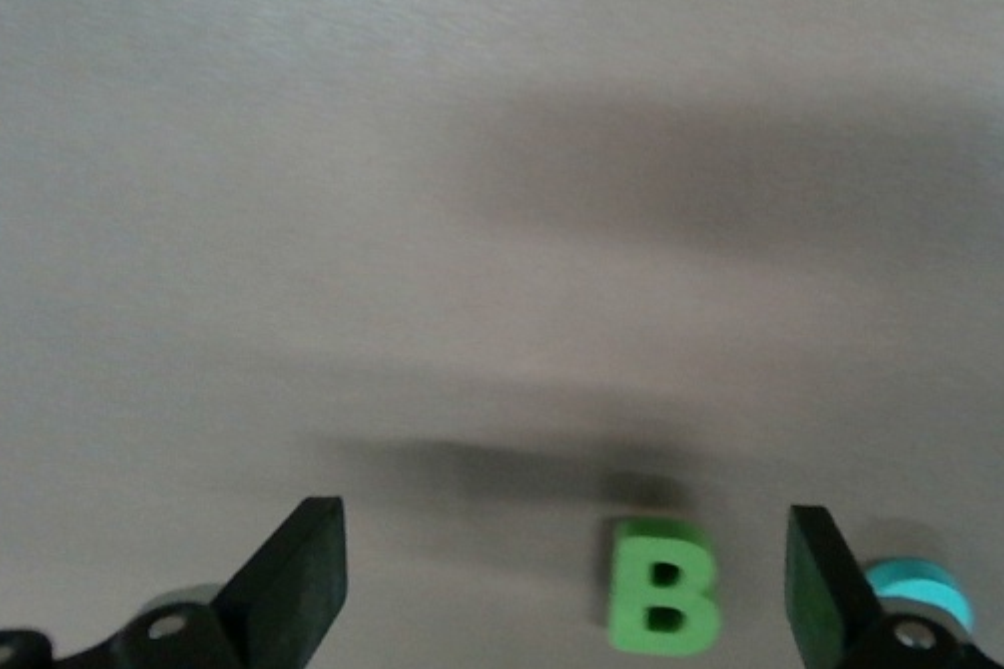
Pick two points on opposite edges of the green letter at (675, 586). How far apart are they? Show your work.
Actual size ≈ 2.3 cm
Edges: (611, 586), (711, 586)
Apparent size = 711 − 611 = 100 px
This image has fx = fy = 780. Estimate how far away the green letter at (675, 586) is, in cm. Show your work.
Depth = focal length × actual size / apparent size = 780 × 2.3 / 100 = 17.9 cm
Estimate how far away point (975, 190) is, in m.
0.161
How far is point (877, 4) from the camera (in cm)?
15.3
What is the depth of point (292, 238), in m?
0.165
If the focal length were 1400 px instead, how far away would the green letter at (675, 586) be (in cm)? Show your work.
Depth = focal length × actual size / apparent size = 1400 × 2.3 / 100 = 32.2 cm
